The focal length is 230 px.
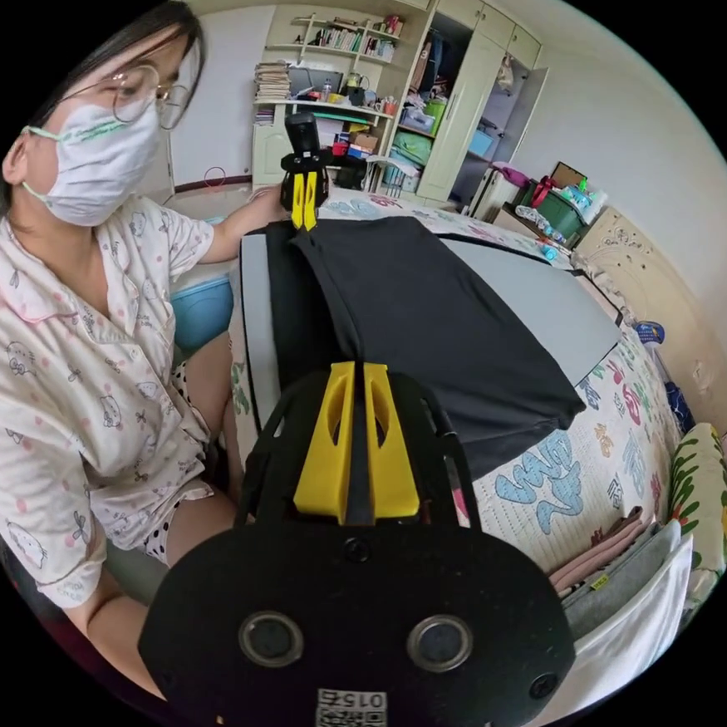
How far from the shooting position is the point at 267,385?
0.208 metres

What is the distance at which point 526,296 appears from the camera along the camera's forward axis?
18.86 inches

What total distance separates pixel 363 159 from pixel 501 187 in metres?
1.265

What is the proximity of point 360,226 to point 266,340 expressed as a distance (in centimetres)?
33.2

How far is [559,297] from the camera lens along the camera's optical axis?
0.572 m

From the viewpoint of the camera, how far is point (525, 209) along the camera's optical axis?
1370 mm

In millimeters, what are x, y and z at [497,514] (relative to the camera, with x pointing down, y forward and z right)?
(156, 190, 140)

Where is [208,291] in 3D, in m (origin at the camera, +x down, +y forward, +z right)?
(-0.209, 0.568, -0.440)

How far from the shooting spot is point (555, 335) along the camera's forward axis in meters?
0.412

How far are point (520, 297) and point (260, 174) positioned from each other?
7.260 feet

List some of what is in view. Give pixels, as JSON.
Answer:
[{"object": "patterned quilt", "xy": [577, 481]}]

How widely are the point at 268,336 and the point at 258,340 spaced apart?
0.011 metres

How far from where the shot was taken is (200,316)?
62.7cm

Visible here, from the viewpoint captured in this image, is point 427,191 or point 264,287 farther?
point 427,191

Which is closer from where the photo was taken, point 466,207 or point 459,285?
point 459,285

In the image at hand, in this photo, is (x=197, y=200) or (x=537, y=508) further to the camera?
(x=197, y=200)

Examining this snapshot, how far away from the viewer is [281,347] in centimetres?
23.4

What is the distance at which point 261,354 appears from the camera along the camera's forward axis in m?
0.226
